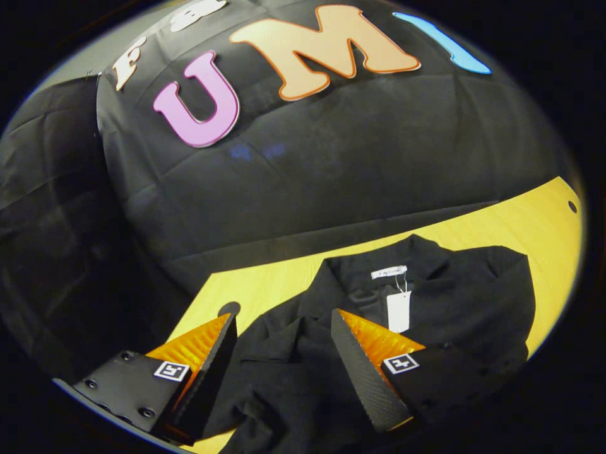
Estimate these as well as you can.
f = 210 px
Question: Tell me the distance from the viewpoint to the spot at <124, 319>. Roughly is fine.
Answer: Approximately 22 inches.

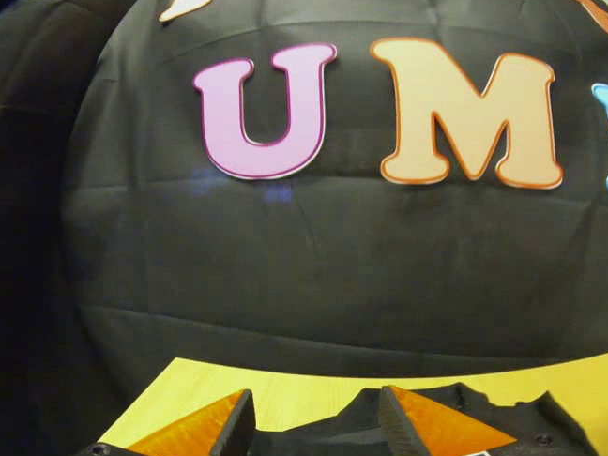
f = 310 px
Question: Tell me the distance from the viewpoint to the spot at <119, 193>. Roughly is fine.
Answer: Approximately 24 inches.

